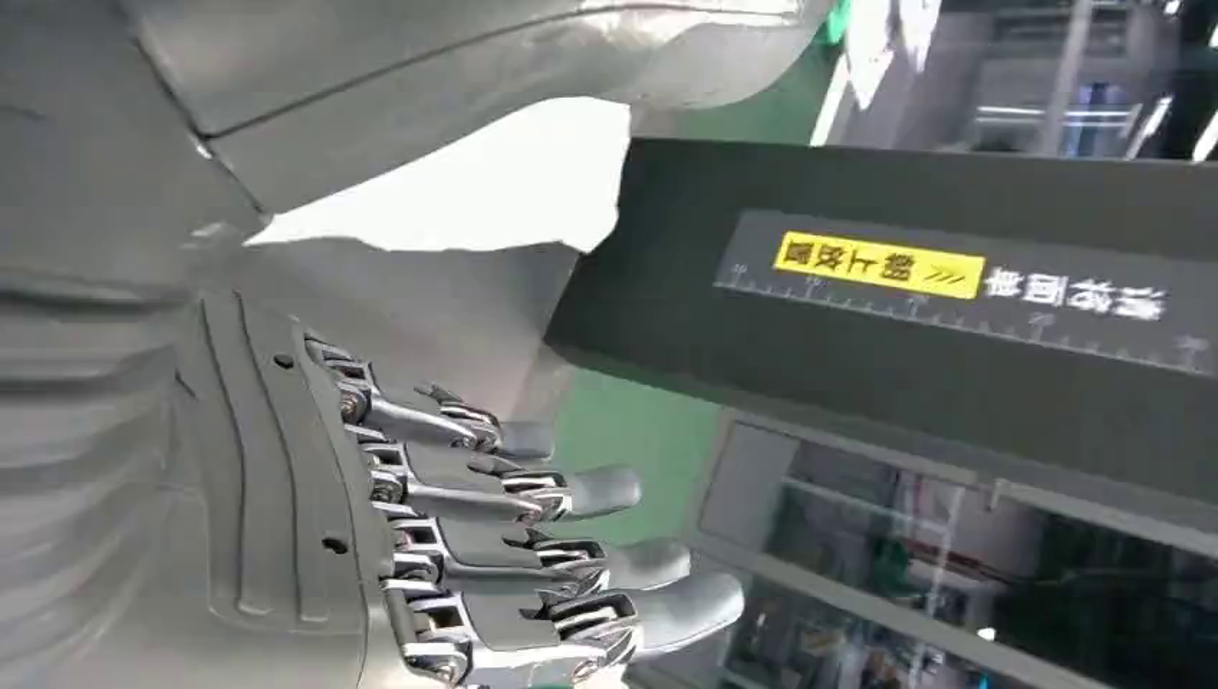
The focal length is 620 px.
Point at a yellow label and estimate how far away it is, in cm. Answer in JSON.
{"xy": [911, 269], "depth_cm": 28.7}
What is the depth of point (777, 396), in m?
0.29
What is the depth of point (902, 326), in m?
0.28
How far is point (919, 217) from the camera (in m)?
0.30
